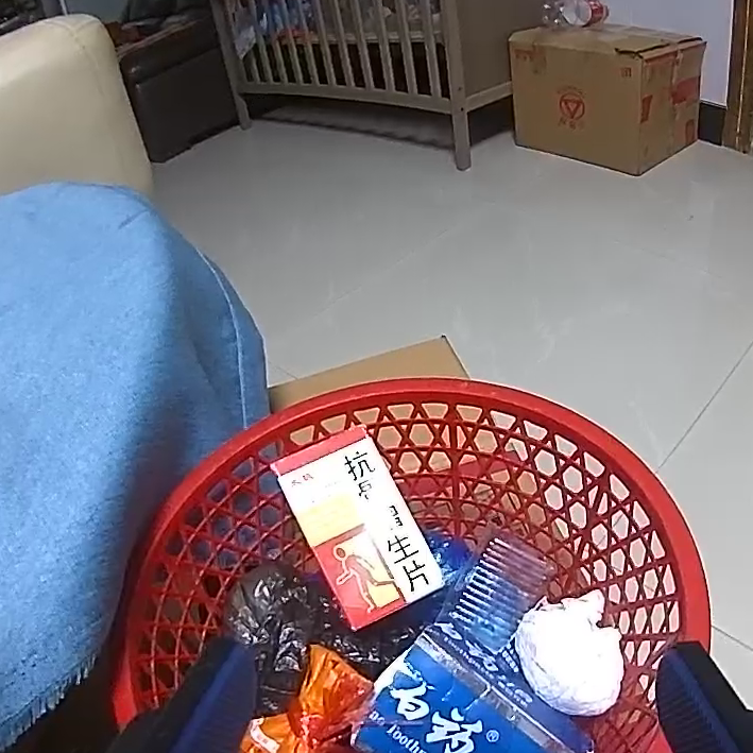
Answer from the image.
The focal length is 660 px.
Query: Which vertical line of a 3x3 composition grid lies closer to the crumpled white tissue: right or left?
Result: right
Query: In a left-to-right scan of the image, is the red basket near (545, 433) met before or after the midpoint?
Result: after
Query: Which border of the image, left or right, is farther from the crumpled white tissue?
Result: left
